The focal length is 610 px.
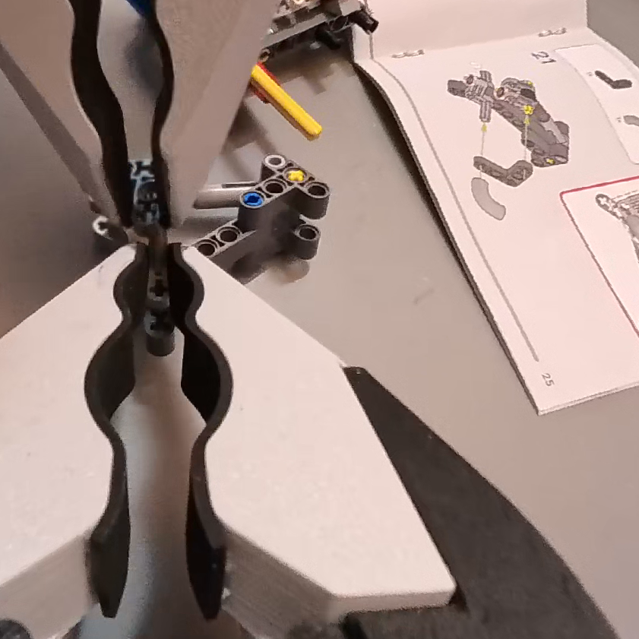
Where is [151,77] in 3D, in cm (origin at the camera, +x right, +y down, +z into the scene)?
(-5.8, -8.5, 20.4)

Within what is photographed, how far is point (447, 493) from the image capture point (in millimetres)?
82

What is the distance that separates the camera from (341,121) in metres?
0.220

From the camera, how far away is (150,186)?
0.451 feet

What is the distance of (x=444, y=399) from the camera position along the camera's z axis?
18.9 centimetres

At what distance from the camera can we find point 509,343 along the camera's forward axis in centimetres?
20.2

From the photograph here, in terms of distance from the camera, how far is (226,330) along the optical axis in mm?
101

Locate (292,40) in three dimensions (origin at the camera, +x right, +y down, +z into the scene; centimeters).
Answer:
(-1.1, -9.5, 21.1)

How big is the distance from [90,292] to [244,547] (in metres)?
0.057

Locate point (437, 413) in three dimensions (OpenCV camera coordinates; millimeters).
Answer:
(30, 26, 186)

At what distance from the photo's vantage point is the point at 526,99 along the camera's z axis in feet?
0.793

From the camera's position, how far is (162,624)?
14.0 centimetres

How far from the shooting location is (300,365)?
0.097 m
